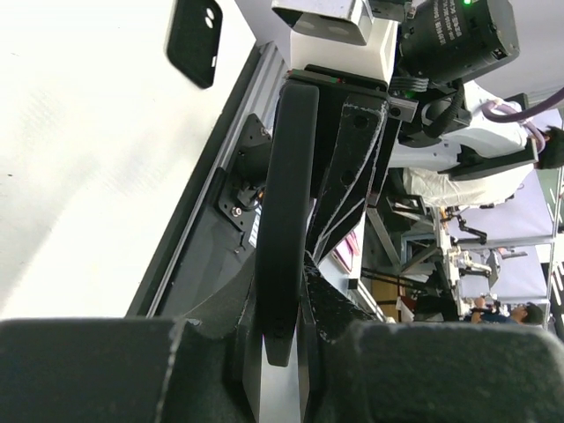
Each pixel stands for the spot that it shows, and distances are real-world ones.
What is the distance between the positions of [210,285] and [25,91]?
27.2cm

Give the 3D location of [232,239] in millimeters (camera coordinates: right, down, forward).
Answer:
(-73, 31, 484)

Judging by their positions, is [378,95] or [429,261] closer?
[378,95]

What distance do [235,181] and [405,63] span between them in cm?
31.3

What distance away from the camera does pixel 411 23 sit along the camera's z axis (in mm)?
224

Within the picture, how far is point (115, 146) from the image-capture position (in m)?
0.346

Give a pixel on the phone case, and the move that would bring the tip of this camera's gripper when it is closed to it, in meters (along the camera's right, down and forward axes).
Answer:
[194, 40], offset (-0.120, -0.255, 0.314)

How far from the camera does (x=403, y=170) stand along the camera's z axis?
76.28 inches

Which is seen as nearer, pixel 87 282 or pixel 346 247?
pixel 87 282

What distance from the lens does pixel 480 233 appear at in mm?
2890

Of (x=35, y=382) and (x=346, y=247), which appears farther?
(x=346, y=247)

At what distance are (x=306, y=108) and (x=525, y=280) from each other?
4.611 m

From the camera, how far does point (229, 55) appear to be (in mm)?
542

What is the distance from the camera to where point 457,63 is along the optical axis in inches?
8.58

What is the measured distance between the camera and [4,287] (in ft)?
0.825

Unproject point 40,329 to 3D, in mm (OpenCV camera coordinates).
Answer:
(-24, 11, 33)

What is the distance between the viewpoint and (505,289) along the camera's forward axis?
3.854 m

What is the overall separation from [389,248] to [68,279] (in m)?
3.795
